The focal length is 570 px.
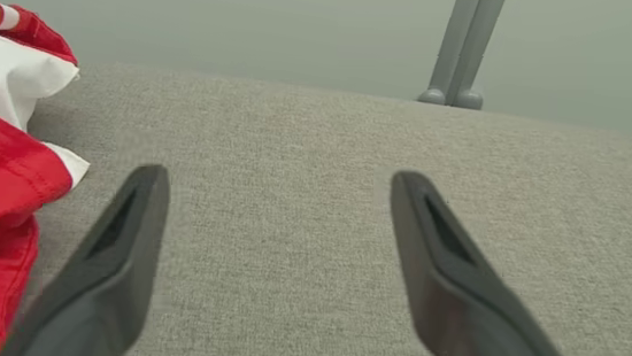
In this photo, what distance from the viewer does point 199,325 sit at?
0.24m

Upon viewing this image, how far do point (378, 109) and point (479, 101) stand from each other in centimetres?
42.3

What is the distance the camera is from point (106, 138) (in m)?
0.33

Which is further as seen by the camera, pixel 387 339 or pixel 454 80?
pixel 454 80

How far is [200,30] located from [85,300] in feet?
2.26

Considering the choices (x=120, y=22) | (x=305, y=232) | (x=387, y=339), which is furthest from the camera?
(x=120, y=22)

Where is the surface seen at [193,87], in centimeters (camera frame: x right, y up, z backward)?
(-9.3, 6.9, -41.9)

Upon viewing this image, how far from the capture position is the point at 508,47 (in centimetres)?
78.5

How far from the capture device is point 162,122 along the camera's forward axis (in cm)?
36.3

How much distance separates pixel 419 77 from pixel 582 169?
0.40m

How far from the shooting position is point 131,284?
80mm

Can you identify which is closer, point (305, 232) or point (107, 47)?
point (305, 232)

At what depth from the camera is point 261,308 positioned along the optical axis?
0.822 ft

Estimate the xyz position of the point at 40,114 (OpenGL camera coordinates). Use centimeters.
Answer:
(-17.8, 4.1, -34.6)

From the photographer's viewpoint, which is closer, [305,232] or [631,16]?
[305,232]

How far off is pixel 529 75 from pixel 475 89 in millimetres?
75

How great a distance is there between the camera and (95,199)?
286mm

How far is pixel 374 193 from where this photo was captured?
1.102ft

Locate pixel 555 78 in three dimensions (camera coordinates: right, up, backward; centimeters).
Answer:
(33.6, 14.1, -81.5)

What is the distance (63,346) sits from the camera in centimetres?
6.8

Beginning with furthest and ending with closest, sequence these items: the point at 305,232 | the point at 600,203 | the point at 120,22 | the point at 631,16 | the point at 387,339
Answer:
1. the point at 631,16
2. the point at 120,22
3. the point at 600,203
4. the point at 305,232
5. the point at 387,339

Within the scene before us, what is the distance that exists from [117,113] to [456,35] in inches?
20.88

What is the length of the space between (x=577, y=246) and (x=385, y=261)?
11.9 cm
